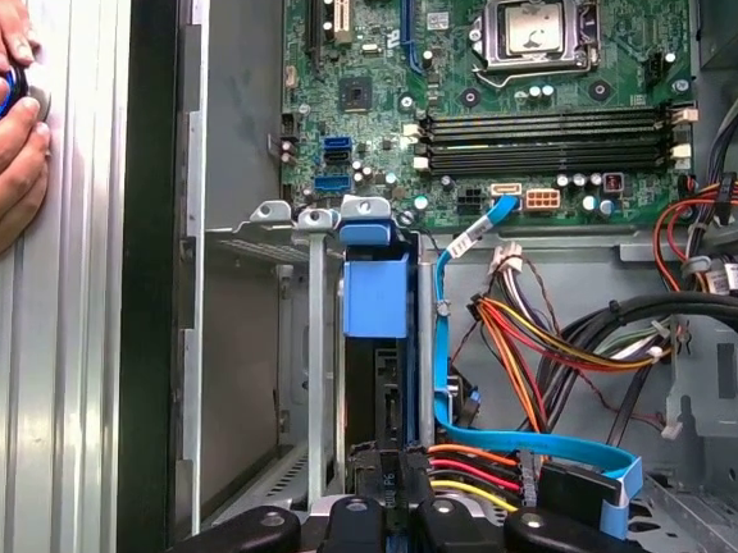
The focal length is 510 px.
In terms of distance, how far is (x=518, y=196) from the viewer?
30.3 cm

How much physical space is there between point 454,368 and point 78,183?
306 mm

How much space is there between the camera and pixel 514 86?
0.312 meters

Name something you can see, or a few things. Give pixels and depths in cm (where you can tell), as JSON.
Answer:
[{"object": "blue data cable", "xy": [534, 447]}, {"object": "disk", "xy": [374, 298], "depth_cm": 17.5}]

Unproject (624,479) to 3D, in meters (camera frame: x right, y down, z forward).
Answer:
(0.062, 0.049, 0.123)

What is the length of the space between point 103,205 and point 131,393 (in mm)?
252

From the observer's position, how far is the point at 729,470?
0.873 ft

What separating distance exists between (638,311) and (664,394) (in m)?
0.082

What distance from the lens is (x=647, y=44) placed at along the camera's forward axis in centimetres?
30.3

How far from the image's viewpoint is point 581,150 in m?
0.299

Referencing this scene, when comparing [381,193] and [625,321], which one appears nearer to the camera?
[625,321]

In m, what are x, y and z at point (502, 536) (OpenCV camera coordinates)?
(0.028, 0.054, 0.105)

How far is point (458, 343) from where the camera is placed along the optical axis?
31.8 cm

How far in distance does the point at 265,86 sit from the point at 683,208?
247 mm

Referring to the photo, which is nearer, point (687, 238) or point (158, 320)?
point (158, 320)

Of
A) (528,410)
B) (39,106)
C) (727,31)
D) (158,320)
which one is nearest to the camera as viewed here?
(158,320)

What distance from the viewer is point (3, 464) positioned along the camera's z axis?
0.369 m

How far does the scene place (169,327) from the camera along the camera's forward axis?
0.168 metres
